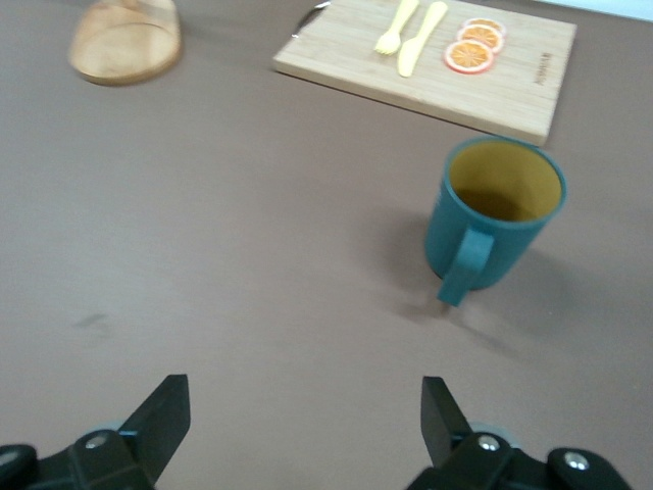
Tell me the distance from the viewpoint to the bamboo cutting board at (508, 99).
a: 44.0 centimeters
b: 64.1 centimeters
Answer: a: 44.0 centimeters
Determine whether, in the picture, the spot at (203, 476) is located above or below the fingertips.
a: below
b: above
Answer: a: below
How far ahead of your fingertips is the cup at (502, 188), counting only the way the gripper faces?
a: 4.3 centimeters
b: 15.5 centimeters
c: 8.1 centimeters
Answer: b: 15.5 centimeters
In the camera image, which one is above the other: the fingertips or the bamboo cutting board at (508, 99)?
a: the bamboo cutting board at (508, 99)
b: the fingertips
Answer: a: the bamboo cutting board at (508, 99)
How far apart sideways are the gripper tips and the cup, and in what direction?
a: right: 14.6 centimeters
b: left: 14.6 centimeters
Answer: a: right: 14.6 centimeters
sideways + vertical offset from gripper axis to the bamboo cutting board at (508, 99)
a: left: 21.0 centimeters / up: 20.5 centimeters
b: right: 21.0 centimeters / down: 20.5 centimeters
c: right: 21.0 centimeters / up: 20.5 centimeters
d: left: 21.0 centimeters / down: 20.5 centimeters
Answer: c: right: 21.0 centimeters / up: 20.5 centimeters
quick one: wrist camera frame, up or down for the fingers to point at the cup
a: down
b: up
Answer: b: up
